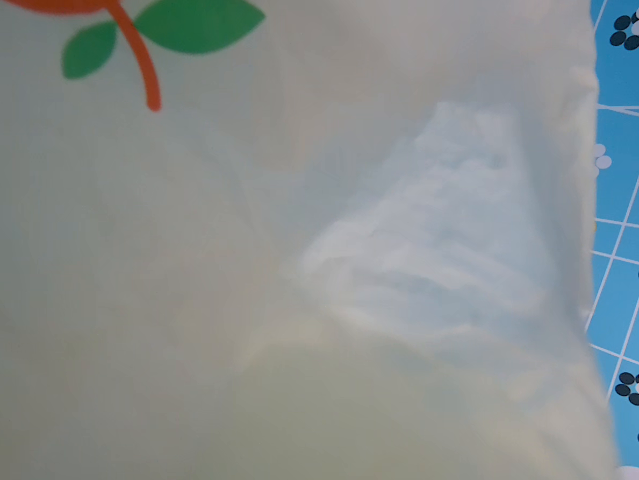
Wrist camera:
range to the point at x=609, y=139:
63.9 centimeters.
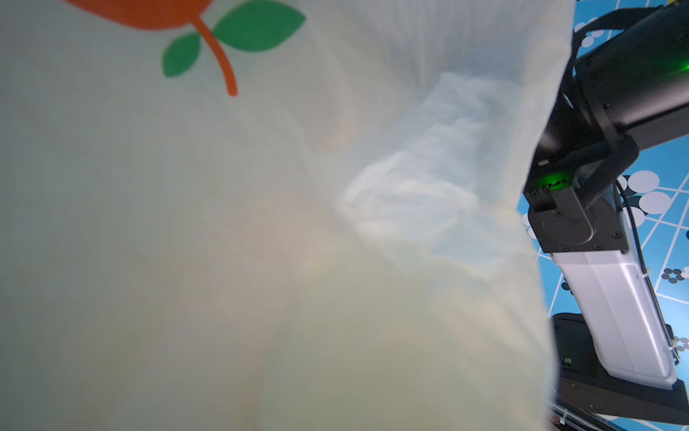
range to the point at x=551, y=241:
22.3 centimeters.
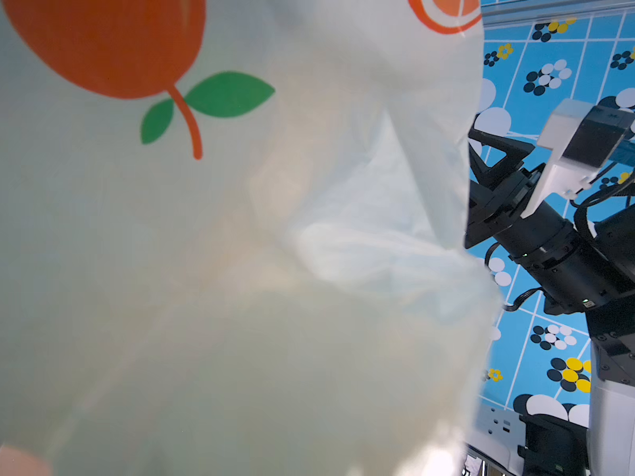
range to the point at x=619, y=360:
25.5 centimeters.
